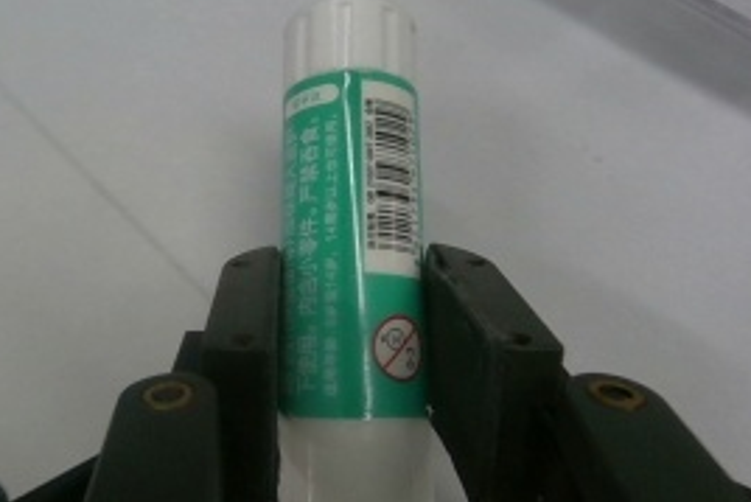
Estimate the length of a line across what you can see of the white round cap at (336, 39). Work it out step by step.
Actual size ~ 2.0 cm
Opposite edges: (288, 42), (414, 36)
Apparent size = sqrt((414 - 288)**2 + (42 - 36)**2) = 126 px
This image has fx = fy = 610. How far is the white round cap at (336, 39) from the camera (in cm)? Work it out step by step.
Depth = focal length * actual size / apparent size = 610 * 2.0 / 126 = 9.7 cm
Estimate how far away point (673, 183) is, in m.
0.139
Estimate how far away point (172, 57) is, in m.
0.172
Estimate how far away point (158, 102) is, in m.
0.167
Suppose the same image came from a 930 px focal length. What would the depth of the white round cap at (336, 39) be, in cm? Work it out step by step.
Depth = focal length * actual size / apparent size = 930 * 2.0 / 126 = 14.8 cm
